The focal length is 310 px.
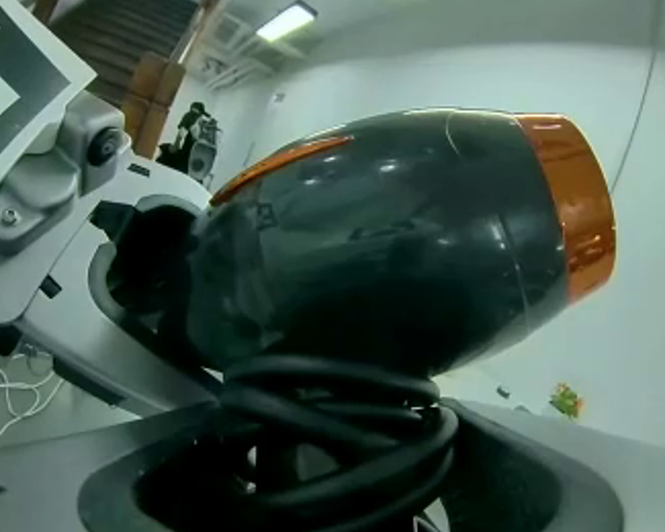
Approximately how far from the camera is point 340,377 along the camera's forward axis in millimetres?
84

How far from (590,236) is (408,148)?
0.07m

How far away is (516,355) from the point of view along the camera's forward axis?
3.454 feet

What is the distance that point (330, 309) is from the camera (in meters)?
0.09

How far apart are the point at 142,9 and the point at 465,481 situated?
5.27 m

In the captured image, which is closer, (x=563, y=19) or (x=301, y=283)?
(x=301, y=283)

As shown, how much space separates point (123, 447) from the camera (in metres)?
0.07

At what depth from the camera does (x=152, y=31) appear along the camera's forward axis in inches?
125.26

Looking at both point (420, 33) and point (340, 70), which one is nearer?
point (420, 33)

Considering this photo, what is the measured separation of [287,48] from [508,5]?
2.98 metres

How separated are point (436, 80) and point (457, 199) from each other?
6.660 feet

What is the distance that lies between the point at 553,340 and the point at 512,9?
1.76 m

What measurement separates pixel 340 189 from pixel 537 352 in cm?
122.6

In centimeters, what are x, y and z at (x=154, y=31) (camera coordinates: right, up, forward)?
(-243.3, 311.2, 319.2)

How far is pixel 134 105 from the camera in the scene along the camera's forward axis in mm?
916

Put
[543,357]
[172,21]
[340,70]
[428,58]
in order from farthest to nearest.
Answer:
1. [172,21]
2. [340,70]
3. [428,58]
4. [543,357]

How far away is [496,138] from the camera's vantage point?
8.6 centimetres

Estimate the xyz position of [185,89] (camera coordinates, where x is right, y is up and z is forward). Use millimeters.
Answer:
(-2635, 3099, 4704)

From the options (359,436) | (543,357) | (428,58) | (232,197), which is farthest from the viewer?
(428,58)

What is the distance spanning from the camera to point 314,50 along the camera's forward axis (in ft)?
10.93

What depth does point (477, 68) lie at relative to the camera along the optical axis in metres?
1.42

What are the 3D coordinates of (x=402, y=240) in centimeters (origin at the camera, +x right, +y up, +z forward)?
(1.9, 0.7, 8.1)

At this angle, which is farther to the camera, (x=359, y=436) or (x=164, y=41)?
(x=164, y=41)
